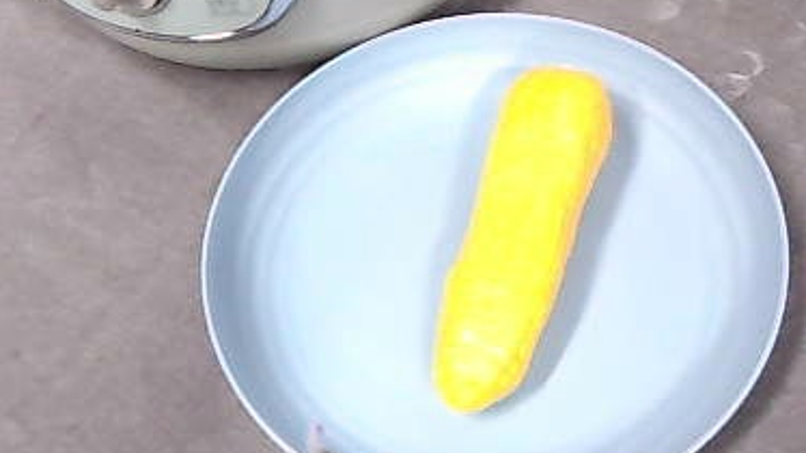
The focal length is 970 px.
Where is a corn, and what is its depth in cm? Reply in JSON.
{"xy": [552, 134], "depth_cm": 33.9}
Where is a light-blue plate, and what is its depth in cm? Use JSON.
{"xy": [341, 208], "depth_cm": 37.7}
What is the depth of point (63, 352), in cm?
38.0
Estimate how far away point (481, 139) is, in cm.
37.8
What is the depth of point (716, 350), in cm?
32.1
